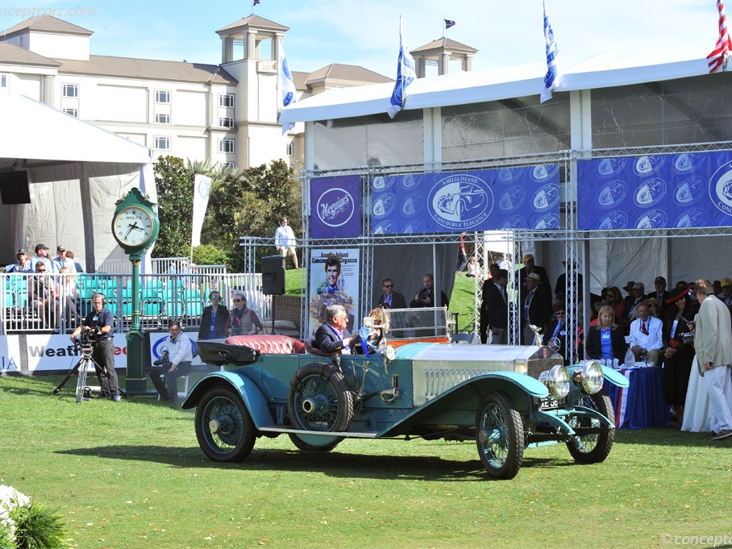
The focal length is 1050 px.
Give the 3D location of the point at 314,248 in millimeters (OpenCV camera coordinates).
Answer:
(-919, -456, 18669)

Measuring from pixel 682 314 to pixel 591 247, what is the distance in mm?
4884

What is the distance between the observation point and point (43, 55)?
73.5m

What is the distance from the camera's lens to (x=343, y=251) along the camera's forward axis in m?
18.4

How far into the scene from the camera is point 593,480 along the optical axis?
881 cm

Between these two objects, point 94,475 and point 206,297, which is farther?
point 206,297

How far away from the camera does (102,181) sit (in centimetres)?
2277

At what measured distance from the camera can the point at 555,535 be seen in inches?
266

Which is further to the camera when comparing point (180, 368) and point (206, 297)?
point (206, 297)

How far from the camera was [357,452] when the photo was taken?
11189mm

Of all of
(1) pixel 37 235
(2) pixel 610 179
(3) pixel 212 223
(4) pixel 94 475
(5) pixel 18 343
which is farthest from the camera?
(3) pixel 212 223

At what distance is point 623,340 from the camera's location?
13.6 metres

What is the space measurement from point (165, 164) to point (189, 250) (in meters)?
8.56

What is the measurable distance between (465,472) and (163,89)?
71282 mm

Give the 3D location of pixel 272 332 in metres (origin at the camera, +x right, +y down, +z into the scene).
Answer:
(-1.81, 1.12, 20.38)

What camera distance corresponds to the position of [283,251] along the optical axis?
3651cm

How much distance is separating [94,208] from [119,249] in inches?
41.2

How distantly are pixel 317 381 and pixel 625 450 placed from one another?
133 inches

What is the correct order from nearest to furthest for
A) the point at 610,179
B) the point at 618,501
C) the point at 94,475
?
1. the point at 618,501
2. the point at 94,475
3. the point at 610,179

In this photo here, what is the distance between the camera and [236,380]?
10297 millimetres

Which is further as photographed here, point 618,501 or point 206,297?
point 206,297

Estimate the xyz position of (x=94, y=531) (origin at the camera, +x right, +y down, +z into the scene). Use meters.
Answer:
(-1.79, 1.70, 6.98)

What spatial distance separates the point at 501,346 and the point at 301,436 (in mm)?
2100
